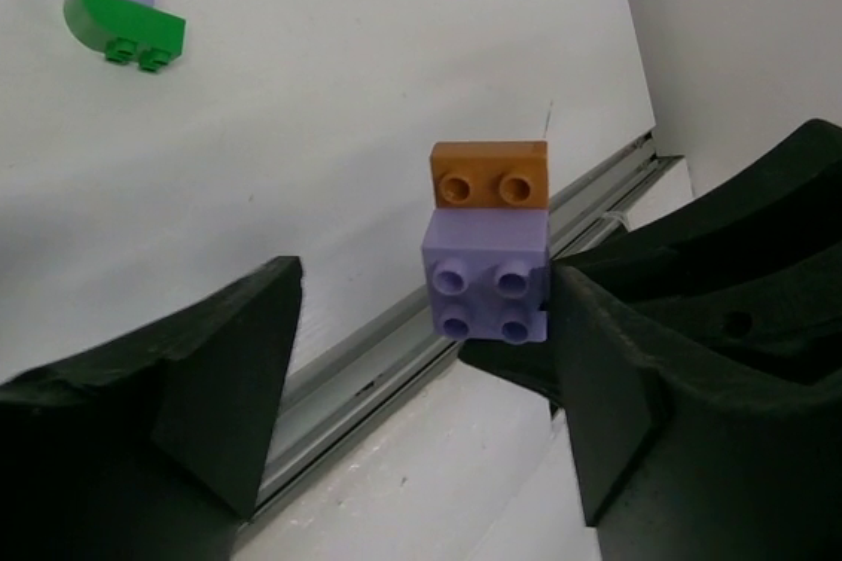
In a depth map coloured red for near and blue for far, would the lilac brick at (485, 256) be redder than the green lego at (115, 26)?
yes
Judged from the camera's view, is the sentence 'the green lego at (115, 26) is not on the gripper's left' true or false?
false
Sweeping your eyes across the image from right to left, which do you reach first, the lilac brick at (485, 256) or the green lego at (115, 26)?
the lilac brick
If this image were a map with north pointing up, which of the green lego at (115, 26) or the brown lego at (476, 174) would lie further north?
the green lego
If the green lego at (115, 26) were moved to exactly where the brown lego at (476, 174) is, would it look smaller in the photo?
no
Suppose a haze effect is added that grows stronger toward the bottom of the picture; which of the lilac brick at (485, 256) or the green lego at (115, 26) looks hazier?
the lilac brick
